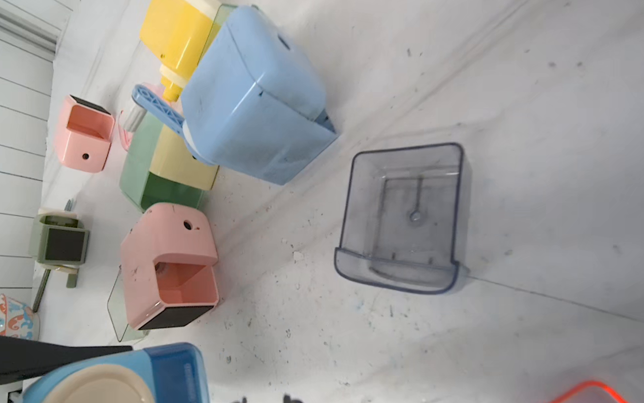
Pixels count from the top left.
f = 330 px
Let me know whether the surface at (255, 157) is farther from the camera than 10 inches. Format: JSON
=> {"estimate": false}
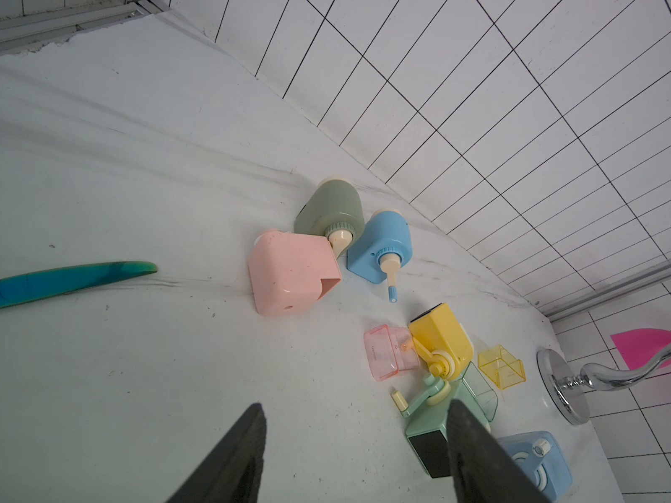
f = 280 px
Let me know whether the teal utensil at (41, 285) is farther from the camera than 3 inches. Format: JSON
=> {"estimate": true}
